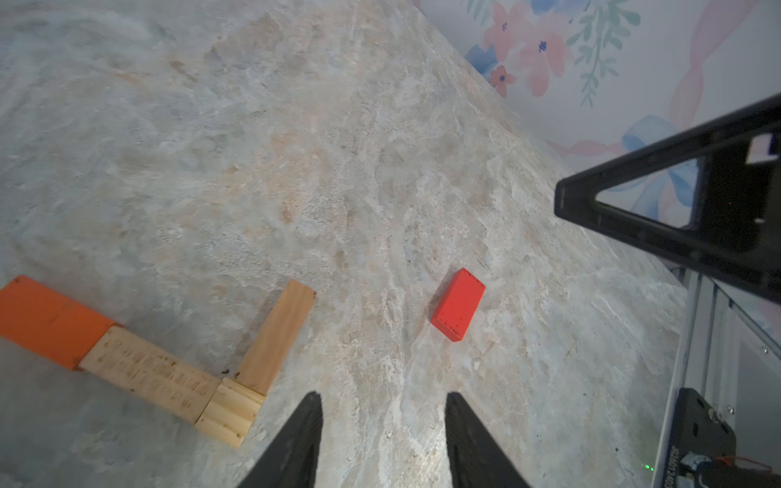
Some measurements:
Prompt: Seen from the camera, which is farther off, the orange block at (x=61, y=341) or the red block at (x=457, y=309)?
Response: the red block

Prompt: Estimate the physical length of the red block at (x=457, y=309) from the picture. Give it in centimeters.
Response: 6.2 centimetres

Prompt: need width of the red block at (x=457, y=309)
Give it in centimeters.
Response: 3.3 centimetres

